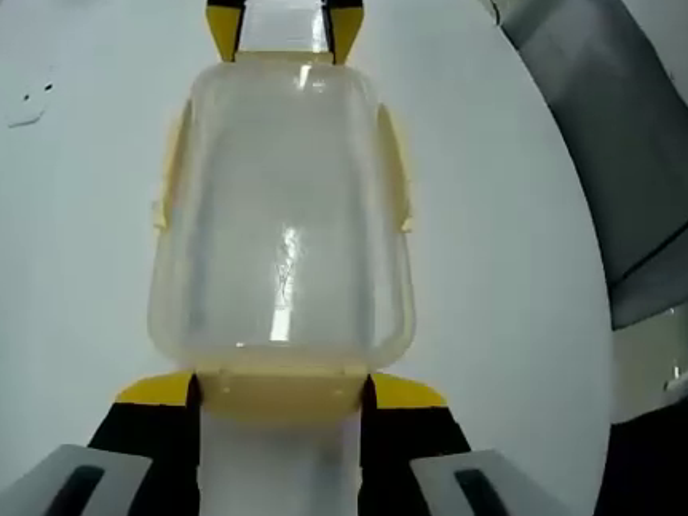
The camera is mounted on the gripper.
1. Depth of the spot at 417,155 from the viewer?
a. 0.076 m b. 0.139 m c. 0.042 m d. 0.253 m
d
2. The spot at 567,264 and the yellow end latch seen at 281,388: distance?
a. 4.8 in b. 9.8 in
b
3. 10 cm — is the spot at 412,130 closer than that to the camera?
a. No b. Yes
a
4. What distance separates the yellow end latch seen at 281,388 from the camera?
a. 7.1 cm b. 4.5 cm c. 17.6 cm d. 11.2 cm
d
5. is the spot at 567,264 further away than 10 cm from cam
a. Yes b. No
a
